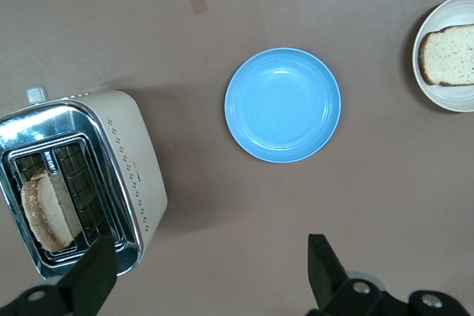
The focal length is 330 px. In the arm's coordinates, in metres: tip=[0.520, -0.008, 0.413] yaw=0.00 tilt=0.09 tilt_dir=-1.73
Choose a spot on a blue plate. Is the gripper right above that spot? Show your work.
Blue plate: pixel (283, 104)
Where the gripper would land: (232, 113)
Gap right in the image ≈ 0.089 m
Gap up in the image ≈ 0.012 m
Image right, in the arm's axes = (cos(yaw), sin(yaw)) = (cos(0.00), sin(0.00)) = (1.000, 0.000)
Image up, in the arm's axes = (-sin(yaw), cos(yaw)) = (0.000, 1.000)
Move = gap right × image right + gap up × image up = 0.089 × (1.000, 0.000) + 0.012 × (0.000, 1.000) = (0.089, 0.012) m
Target = tip + move = (0.520, -0.008) + (0.089, 0.012) = (0.609, 0.004) m
Length of the move = √(0.089² + 0.012²) = 0.090 m
Lined up (within 0.02 m)? 0.090 ≥ 0.02, so no
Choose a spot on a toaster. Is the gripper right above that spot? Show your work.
Toaster: pixel (90, 139)
Where the gripper would land: (232, 113)
Gap right in the image ≈ -0.174 m
Gap up in the image ≈ -0.005 m
Image right, in the arm's axes = (cos(yaw), sin(yaw)) = (cos(0.00), sin(0.00)) = (1.000, 0.000)
Image up, in the arm's axes = (-sin(yaw), cos(yaw)) = (0.000, 1.000)
Move = gap right × image right + gap up × image up = -0.174 × (1.000, 0.000) + (-0.005) × (0.000, 1.000) = (-0.174, -0.005) m
Target = tip + move = (0.520, -0.008) + (-0.174, -0.005) = (0.346, -0.013) m
Length of the move = √((-0.174)² + (-0.005)²) = 0.174 m
Lined up (within 0.02 m)? 0.174 ≥ 0.02, so no
